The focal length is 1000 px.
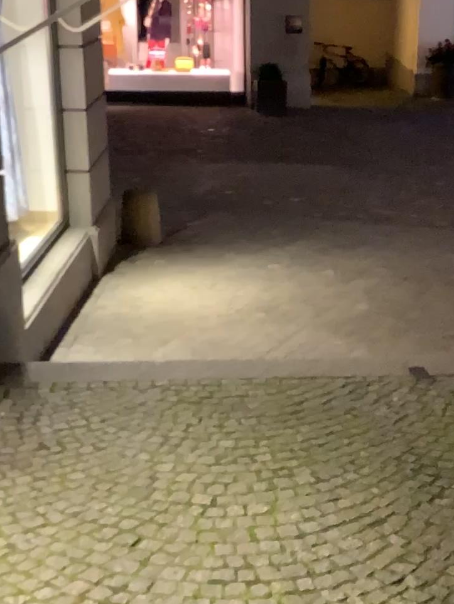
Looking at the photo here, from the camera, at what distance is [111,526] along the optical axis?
273 cm

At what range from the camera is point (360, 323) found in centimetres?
455

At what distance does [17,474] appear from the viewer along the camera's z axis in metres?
3.07

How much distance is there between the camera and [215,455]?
3214 millimetres

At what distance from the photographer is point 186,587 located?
7.95 ft

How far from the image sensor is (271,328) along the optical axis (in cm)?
448

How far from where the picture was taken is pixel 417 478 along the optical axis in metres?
3.03

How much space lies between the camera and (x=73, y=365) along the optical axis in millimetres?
4056

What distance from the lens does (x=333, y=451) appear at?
128 inches
